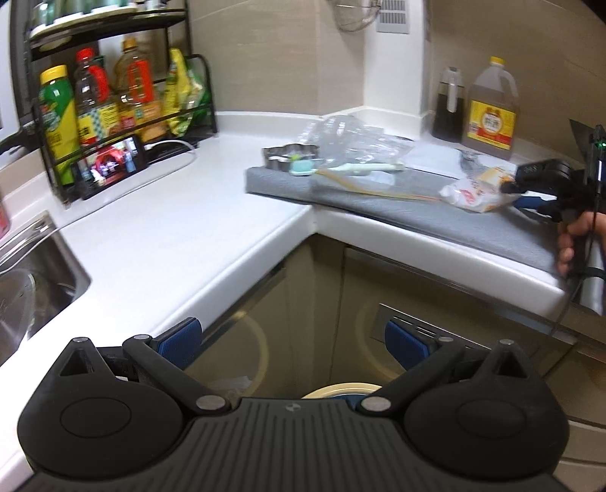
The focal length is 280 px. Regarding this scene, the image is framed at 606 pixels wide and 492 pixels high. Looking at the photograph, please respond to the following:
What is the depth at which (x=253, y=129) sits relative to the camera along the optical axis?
0.605 m

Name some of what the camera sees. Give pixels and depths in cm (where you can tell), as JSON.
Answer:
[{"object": "phone", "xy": [110, 164], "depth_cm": 44.5}, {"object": "sink", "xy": [33, 280]}, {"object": "mat", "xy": [378, 205], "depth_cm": 29.2}, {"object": "metal cookie cutter", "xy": [287, 156]}, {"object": "bottle rack", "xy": [113, 105], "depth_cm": 42.5}, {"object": "crumpled clear plastic bag", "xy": [352, 139]}]

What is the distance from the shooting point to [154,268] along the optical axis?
256mm

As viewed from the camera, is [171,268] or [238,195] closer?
[171,268]

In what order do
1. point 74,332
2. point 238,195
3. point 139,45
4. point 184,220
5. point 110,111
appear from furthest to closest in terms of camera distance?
1. point 139,45
2. point 110,111
3. point 238,195
4. point 184,220
5. point 74,332

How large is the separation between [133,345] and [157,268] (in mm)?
192

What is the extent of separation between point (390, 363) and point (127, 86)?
757 mm

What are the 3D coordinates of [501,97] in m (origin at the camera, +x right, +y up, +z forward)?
(0.487, 0.369, 0.457)

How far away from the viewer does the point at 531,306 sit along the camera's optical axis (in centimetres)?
22.3

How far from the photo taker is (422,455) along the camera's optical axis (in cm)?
4.0

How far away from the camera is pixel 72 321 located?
19.7 cm

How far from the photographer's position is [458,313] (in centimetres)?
31.3

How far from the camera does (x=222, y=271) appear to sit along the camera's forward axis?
0.820 feet

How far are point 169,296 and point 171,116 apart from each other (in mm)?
480

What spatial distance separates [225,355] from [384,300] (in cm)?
22.6

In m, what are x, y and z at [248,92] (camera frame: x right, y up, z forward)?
(-0.107, 0.368, 0.562)

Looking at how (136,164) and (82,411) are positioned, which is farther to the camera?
(136,164)

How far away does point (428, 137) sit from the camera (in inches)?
24.76
